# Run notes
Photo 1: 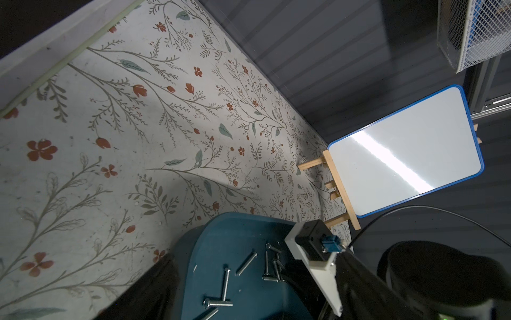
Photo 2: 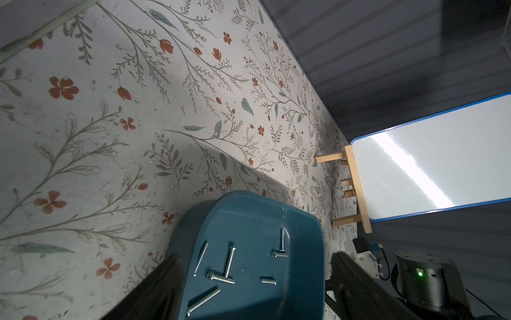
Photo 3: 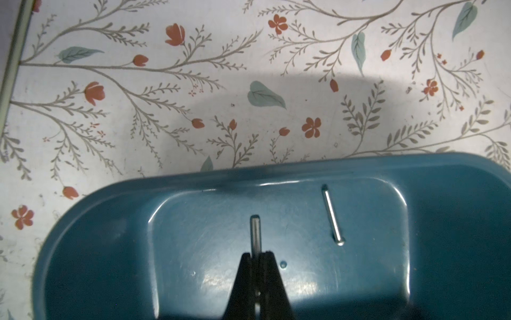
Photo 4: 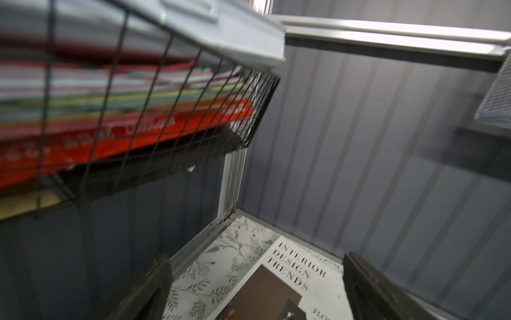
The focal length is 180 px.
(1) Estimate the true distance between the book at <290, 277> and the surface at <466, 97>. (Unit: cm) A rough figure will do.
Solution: 42
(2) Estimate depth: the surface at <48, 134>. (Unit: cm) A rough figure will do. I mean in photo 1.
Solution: 14
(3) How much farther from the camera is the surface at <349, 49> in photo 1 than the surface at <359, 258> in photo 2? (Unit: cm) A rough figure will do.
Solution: 9
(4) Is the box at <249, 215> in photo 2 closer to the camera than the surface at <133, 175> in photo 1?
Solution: no
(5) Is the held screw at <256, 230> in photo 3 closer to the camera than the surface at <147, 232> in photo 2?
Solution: yes
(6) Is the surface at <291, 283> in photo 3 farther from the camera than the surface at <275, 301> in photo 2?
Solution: no
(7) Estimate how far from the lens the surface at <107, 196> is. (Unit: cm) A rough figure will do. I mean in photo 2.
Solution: 15
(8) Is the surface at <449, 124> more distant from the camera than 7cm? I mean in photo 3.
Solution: yes
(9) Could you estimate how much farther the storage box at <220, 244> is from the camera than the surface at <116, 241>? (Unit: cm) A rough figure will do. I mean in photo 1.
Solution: 8
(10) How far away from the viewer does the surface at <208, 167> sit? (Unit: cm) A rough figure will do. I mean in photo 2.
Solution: 22
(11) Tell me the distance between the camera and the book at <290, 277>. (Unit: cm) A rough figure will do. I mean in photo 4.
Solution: 31
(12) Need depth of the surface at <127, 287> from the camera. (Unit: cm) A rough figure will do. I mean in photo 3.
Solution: 13
